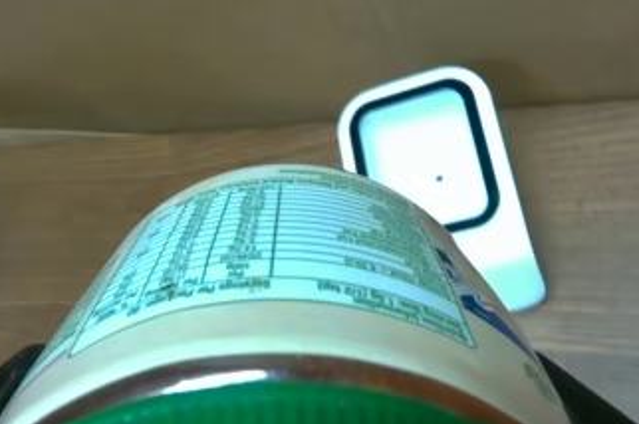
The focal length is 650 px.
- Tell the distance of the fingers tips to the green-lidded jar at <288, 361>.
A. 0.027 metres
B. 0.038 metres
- B
